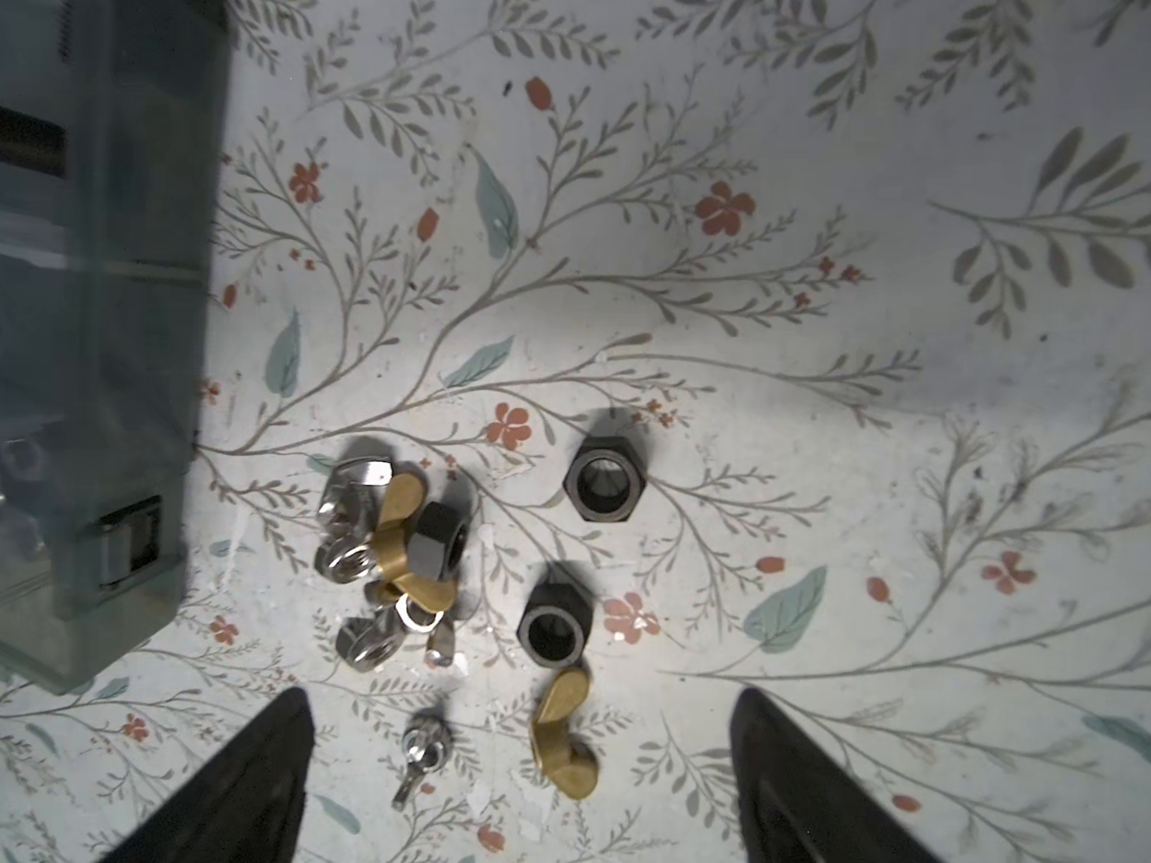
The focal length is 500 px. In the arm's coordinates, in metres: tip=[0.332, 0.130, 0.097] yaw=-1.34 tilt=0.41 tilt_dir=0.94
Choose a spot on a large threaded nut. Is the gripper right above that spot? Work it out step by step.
Large threaded nut: pixel (555, 625)
Going straight down, the gripper lands at: (582, 547)
Offset right in the picture ≈ -0.009 m
Offset up in the picture ≈ -0.028 m
Picture right, in the arm's axes = (cos(yaw), sin(yaw)) = (cos(-1.34), sin(-1.34)) = (0.229, -0.973)
Picture up, in the arm's axes = (-sin(yaw), cos(yaw)) = (0.973, 0.229)
Move = offset right × picture right + offset up × picture up = -0.009 × (0.229, -0.973) + (-0.028) × (0.973, 0.229) = (-0.029, 0.002) m
Target = tip + move = (0.332, 0.130) + (-0.029, 0.002) = (0.303, 0.132) m
Distance to move = √((-0.029)² + 0.002²) = 0.029 m
Lined up (within 0.02 m)? 0.029 ≥ 0.02, so no
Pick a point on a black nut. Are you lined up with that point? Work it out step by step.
Black nut: pixel (604, 484)
Going straight down, the gripper lands at: (582, 547)
Offset right in the picture ≈ 0.007 m
Offset up in the picture ≈ 0.022 m
Picture right, in the arm's axes = (cos(yaw), sin(yaw)) = (cos(-1.34), sin(-1.34)) = (0.229, -0.973)
Picture up, in the arm's axes = (-sin(yaw), cos(yaw)) = (0.973, 0.229)
Move = offset right × picture right + offset up × picture up = 0.007 × (0.229, -0.973) + 0.022 × (0.973, 0.229) = (0.023, -0.002) m
Target = tip + move = (0.332, 0.130) + (0.023, -0.002) = (0.355, 0.128) m
Distance to move = √(0.023² + (-0.002)²) = 0.023 m
Lined up (within 0.02 m)? 0.023 ≥ 0.02, so no
